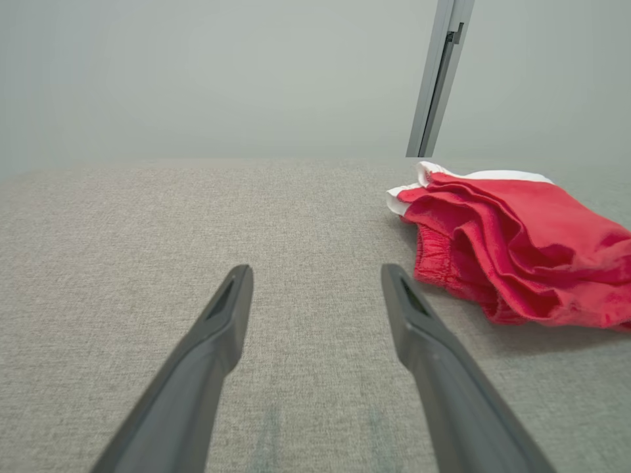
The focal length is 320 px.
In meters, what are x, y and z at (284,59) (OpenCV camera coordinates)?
(-0.054, -0.303, 0.553)

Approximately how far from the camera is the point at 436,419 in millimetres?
66

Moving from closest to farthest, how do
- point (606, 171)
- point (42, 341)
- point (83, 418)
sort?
1. point (83, 418)
2. point (42, 341)
3. point (606, 171)

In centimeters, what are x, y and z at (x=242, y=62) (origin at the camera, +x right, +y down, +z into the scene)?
(-12.4, -29.6, 55.0)

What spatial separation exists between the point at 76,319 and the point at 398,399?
0.607ft

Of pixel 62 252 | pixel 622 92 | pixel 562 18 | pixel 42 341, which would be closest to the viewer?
pixel 42 341

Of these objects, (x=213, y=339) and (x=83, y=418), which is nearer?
(x=213, y=339)

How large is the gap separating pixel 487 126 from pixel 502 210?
0.60m

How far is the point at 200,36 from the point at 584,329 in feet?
2.01

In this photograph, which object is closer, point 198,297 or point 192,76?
point 198,297

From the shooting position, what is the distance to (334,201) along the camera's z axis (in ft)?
0.98

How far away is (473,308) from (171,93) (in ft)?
1.94

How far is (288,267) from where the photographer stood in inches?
8.86

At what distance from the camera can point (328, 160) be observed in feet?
1.30

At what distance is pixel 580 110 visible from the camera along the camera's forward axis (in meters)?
0.64

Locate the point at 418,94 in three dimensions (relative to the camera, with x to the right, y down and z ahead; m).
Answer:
(0.196, -0.271, 0.614)

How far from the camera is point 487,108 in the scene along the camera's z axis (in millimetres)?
641

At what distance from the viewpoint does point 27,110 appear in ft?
1.85

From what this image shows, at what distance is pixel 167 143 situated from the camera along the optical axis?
62.1 cm

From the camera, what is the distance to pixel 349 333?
0.608 ft

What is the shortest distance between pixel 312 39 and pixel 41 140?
0.53 m

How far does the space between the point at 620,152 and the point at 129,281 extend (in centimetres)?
98.8
